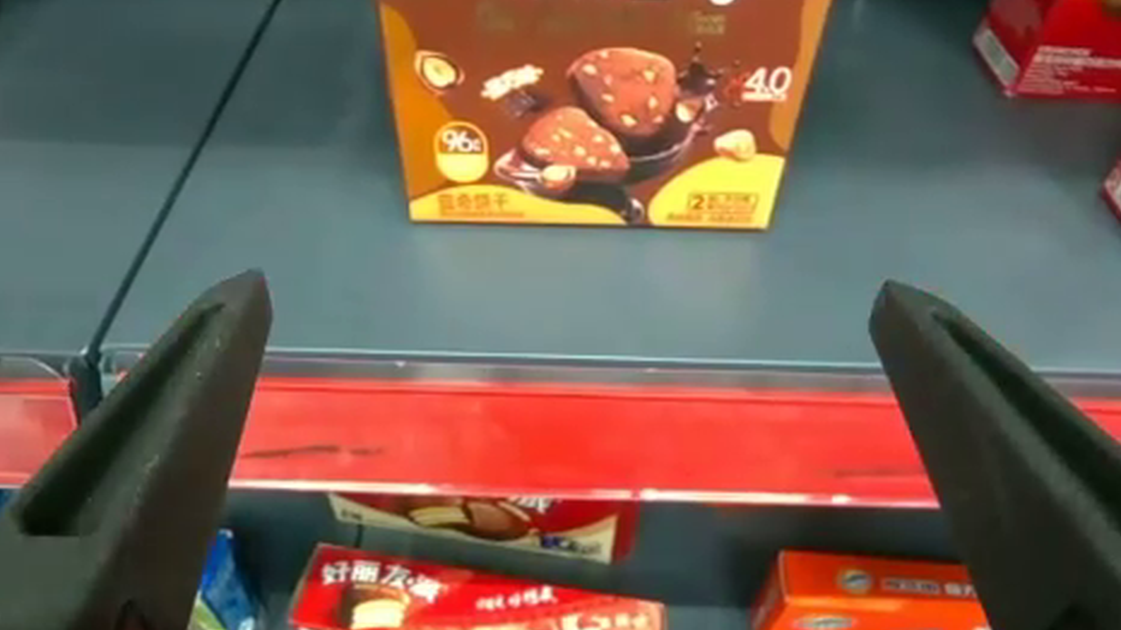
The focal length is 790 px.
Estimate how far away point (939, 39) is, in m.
0.402
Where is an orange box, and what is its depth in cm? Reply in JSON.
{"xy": [852, 611], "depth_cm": 54.2}
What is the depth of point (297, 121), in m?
0.360
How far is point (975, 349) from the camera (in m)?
0.104
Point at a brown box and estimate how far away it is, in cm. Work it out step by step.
Pixel: (602, 20)
Edge pixels: (388, 60), (811, 60)
Span in pixels = 811 - 388 = 423 px
Real span ~ 13.4 cm
Distance = focal length * real span / span in pixels = 790 * 13.4 / 423 = 25.0 cm
